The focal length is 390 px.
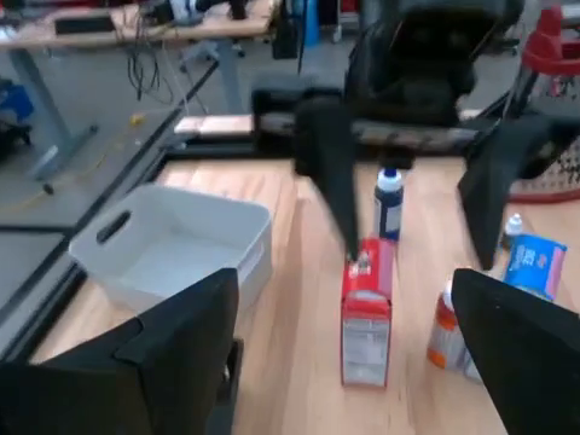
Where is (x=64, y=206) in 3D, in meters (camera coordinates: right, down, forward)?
(-1.239, -0.063, 2.217)

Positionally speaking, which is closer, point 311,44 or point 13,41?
point 13,41

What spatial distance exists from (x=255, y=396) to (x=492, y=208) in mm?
276

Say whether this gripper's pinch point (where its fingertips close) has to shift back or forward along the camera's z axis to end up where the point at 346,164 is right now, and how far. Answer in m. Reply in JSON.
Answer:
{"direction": "forward", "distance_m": 0.085}

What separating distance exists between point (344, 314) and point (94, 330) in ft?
0.996

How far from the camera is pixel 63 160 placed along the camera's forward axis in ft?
8.702

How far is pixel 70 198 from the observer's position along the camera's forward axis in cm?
226.9

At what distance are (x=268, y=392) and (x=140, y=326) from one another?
1.056ft

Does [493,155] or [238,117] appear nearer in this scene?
[493,155]

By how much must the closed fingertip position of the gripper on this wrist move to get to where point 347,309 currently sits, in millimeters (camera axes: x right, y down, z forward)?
(26, 48, 178)

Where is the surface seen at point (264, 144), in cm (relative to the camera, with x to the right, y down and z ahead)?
(-1.5, -4.4, 23.5)

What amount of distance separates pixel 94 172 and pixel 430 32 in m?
2.638

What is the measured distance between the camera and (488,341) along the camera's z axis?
0.086 metres

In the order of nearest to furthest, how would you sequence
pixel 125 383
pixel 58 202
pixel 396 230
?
pixel 125 383, pixel 396 230, pixel 58 202

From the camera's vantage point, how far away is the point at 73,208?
2.199 meters

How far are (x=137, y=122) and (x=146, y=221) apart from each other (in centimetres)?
279.1

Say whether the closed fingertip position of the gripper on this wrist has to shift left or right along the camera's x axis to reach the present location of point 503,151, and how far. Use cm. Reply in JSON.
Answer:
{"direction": "right", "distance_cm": 9.3}

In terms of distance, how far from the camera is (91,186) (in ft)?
7.739

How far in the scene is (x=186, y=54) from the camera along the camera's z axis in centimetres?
379.5

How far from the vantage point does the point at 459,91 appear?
0.690 feet

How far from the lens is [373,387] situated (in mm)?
353

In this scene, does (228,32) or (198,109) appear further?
(198,109)

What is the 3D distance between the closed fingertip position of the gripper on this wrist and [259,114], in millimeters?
133

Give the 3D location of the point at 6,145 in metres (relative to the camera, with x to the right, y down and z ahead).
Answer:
(-1.900, -0.483, 2.722)

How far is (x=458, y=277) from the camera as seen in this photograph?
10.2 cm

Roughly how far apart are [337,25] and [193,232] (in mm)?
4028

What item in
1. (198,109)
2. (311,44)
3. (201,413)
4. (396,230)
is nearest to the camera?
(201,413)
